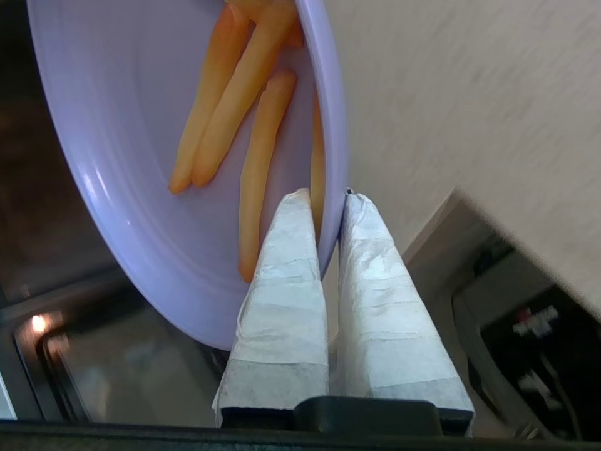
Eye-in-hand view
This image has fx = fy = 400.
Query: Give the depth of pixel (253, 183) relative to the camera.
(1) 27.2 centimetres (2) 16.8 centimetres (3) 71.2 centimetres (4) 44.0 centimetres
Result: 2
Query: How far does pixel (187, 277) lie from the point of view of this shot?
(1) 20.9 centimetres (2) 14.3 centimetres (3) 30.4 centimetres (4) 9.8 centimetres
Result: 1
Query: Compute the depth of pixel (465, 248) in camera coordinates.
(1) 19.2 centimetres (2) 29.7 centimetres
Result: 2
